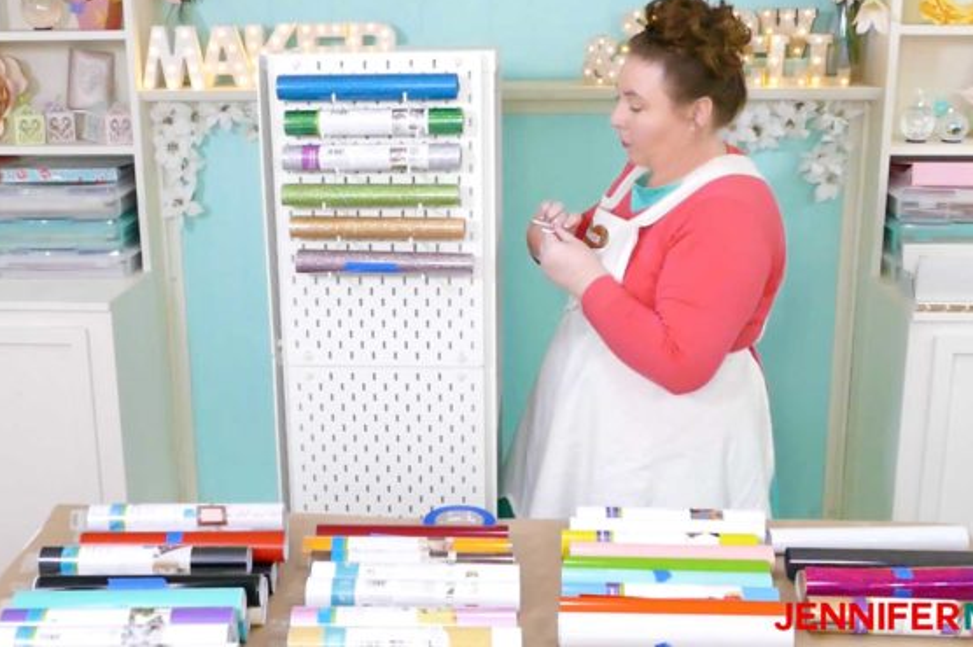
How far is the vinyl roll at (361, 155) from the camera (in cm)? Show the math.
Edge pixels: (280, 156), (462, 156)
Physical size ~ 31.7 cm
Apparent size = 462 - 280 = 182 px
Focal length ~ 1170 px
Depth = focal length * physical size / apparent size = 1170 * 31.7 / 182 = 203.8 cm
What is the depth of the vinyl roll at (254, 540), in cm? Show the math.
Edge pixels: (79, 543), (285, 543)
Physical size ~ 24.1 cm
Apparent size = 285 - 79 = 206 px
Depth = focal length * physical size / apparent size = 1170 * 24.1 / 206 = 136.9 cm
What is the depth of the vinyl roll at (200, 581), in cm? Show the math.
Edge pixels: (37, 576), (266, 612)
Physical size ~ 25.5 cm
Apparent size = sqrt((266 - 37)**2 + (612 - 576)**2) = 232 px
Depth = focal length * physical size / apparent size = 1170 * 25.5 / 232 = 128.6 cm
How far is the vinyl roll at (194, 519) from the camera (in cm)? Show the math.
Edge pixels: (79, 518), (284, 517)
Physical size ~ 24.7 cm
Apparent size = sqrt((284 - 79)**2 + (518 - 517)**2) = 205 px
Depth = focal length * physical size / apparent size = 1170 * 24.7 / 205 = 141.0 cm
